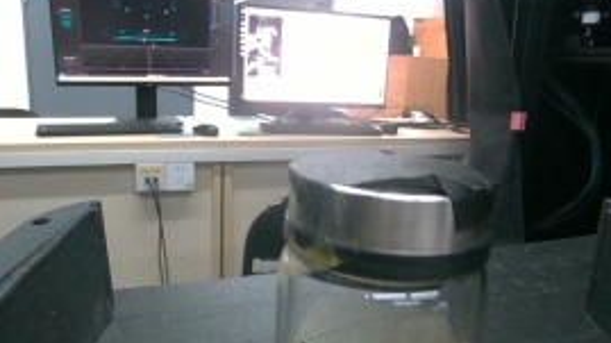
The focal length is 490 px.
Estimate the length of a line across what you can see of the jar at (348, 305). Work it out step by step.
Real size ≈ 5.1 cm
Opposite edges: (278, 299), (477, 317)
Apparent size = √((477 − 278)² + (317 − 299)²) = 200 px
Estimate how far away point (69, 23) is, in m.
1.564
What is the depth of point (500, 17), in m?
1.365
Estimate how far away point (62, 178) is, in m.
1.352
